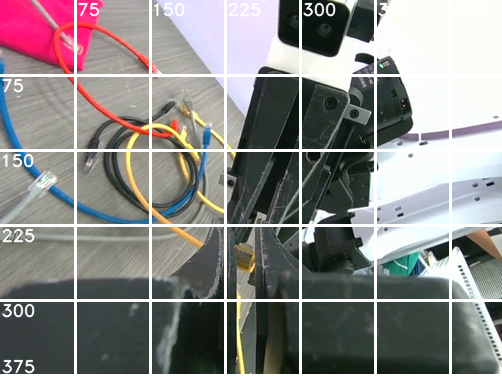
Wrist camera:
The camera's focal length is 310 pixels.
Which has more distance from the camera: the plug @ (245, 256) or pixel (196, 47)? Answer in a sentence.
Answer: Pixel (196, 47) lies farther out.
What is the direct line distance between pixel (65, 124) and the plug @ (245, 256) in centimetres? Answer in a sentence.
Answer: I'd say 29.4 centimeters.
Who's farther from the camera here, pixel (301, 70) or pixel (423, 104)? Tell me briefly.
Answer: Pixel (423, 104), I'd say.
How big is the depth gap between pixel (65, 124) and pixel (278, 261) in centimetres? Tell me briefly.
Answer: Approximately 25.2 centimeters.
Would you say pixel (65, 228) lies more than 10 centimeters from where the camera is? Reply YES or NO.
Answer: YES
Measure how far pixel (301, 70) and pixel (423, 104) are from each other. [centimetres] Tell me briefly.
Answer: Close to 49.0 centimeters.
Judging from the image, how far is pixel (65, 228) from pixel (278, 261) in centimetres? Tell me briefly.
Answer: About 27.4 centimeters, straight-line.
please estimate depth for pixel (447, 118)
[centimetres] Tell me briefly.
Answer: Somewhere near 56.8 centimeters.
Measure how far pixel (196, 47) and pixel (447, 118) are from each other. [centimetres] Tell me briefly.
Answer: roughly 53.5 centimeters
